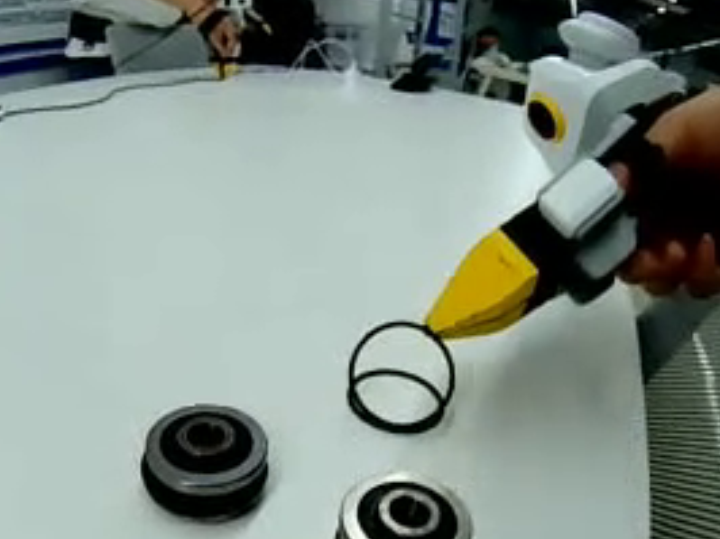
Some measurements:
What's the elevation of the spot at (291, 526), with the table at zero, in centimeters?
It's 0.0 cm up.
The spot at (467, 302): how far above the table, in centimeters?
Its height is 5.4 cm.
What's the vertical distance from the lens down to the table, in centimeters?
The camera is at 15.1 cm.
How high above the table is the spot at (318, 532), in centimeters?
It's 0.0 cm up.
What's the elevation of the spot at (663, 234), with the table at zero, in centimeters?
It's 8.7 cm up.
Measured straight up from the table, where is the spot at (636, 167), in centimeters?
It's 11.6 cm up.
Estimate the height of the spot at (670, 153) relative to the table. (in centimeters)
It's 12.5 cm up.
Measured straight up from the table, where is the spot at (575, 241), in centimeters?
Its height is 8.3 cm.
